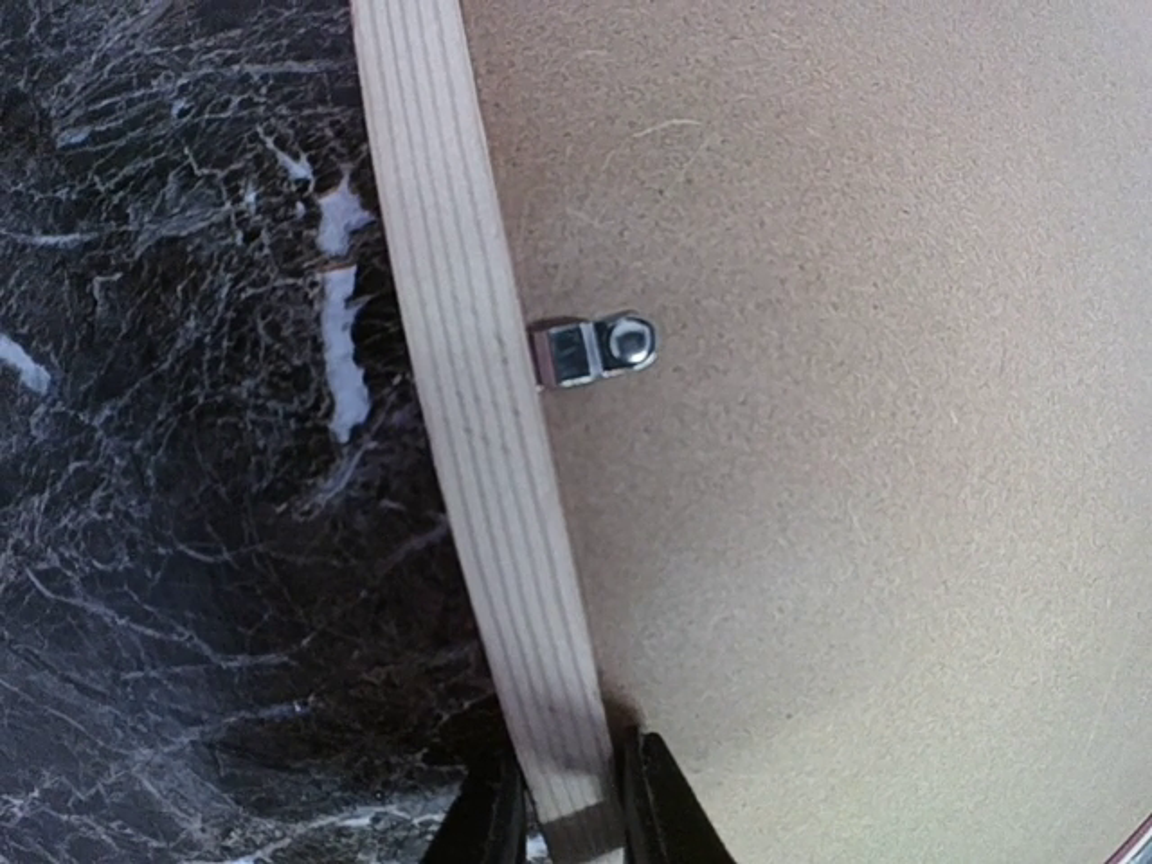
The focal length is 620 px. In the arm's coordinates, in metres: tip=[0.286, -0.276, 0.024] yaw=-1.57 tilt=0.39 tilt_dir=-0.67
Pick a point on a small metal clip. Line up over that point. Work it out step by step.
Small metal clip: pixel (578, 351)
Spot straight below the gripper: (564, 738)
Offset right in the image ≈ 0.003 m
Offset up in the image ≈ 0.066 m
Image right, in the arm's axes = (cos(yaw), sin(yaw)) = (cos(-1.57), sin(-1.57)) = (0.001, -1.000)
Image up, in the arm's axes = (-sin(yaw), cos(yaw)) = (1.000, 0.001)
Move = offset right × image right + offset up × image up = 0.003 × (0.001, -1.000) + 0.066 × (1.000, 0.001) = (0.066, -0.003) m
Goal = tip + move = (0.286, -0.276) + (0.066, -0.003) = (0.352, -0.279) m
Length of the move = √(0.066² + (-0.003)²) = 0.066 m
Lined up before moving (within 0.02 m)? 0.066 ≥ 0.02, so no
